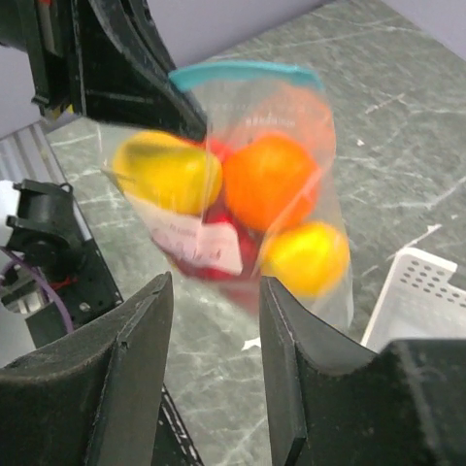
Q: Find the left/right offset of the yellow lemon @ (x=168, y=170) relative to the tips of the gripper. [mm] Return JSON. Use signs: + is right.
A: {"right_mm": -42}
Q: In the approach direction, what's the distance between the fingertips and the yellow lemon @ (x=168, y=170), in mm? Return JSON.
A: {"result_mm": 150}
